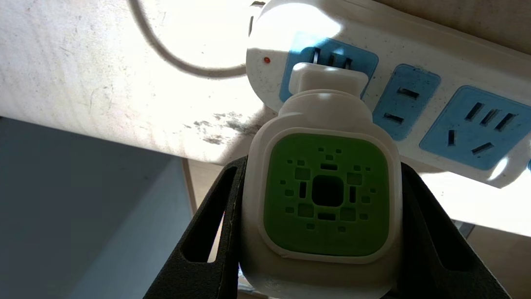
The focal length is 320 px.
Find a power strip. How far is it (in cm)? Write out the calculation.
Location: (471, 102)
Endpoints: (403, 155), (446, 27)
Apparent span = √((446 − 403)² + (155 − 27)²) = 135 px
True span ≈ 6.1 cm
Distance from the camera = focal length × true span / apparent span = 320 × 6.1 / 135 = 14.5 cm
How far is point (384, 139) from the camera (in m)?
0.10
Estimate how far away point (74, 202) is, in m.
1.02
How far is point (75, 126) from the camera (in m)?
0.23
